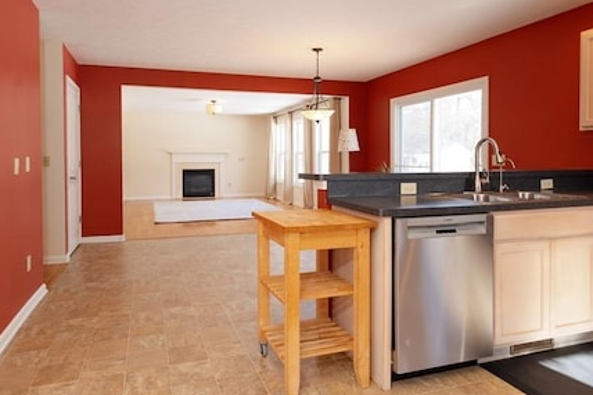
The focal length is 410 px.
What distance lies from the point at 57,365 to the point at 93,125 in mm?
4033

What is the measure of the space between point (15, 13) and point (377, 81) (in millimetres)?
5324

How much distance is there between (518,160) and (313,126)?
15.4ft

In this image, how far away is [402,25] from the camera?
4138 mm

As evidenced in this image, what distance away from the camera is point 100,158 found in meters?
5.68

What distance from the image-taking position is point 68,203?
15.8 ft

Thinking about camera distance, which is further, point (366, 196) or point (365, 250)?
point (366, 196)

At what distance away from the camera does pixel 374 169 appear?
7.09 metres

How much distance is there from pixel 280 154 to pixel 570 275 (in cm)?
889

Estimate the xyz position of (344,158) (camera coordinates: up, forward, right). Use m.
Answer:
(0.70, 7.24, 0.83)

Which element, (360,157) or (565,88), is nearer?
(565,88)

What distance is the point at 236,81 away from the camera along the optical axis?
639 cm

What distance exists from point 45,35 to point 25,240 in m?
2.38

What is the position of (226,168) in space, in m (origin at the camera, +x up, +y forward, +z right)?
(0.89, 12.20, -2.10)

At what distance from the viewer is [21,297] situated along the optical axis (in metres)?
3.01

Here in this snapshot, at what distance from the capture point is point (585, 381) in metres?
2.29

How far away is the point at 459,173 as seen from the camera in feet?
9.94

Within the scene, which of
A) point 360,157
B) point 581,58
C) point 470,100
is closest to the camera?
point 581,58

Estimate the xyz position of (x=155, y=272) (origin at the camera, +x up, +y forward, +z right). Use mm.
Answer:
(-768, 4300, -1468)

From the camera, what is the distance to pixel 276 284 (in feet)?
7.99

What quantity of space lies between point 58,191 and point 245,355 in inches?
127

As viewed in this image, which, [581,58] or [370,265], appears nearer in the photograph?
[370,265]

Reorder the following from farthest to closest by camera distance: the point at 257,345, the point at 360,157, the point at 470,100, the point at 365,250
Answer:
the point at 360,157, the point at 470,100, the point at 257,345, the point at 365,250
